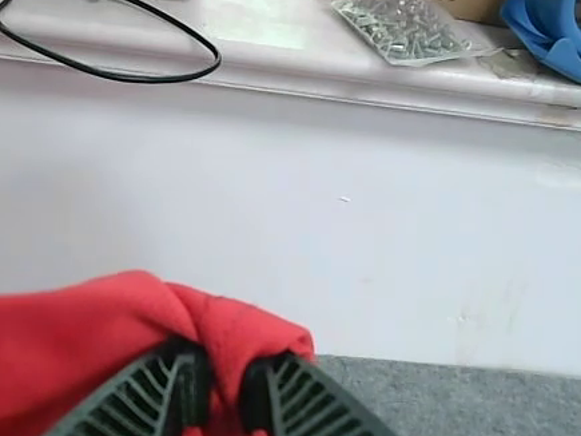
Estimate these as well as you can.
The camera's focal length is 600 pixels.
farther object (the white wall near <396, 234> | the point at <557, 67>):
The white wall near <396, 234>
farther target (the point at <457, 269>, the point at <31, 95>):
The point at <457, 269>
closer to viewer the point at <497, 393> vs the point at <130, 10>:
The point at <130, 10>
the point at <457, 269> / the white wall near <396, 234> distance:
6.1cm
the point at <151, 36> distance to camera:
33.9cm
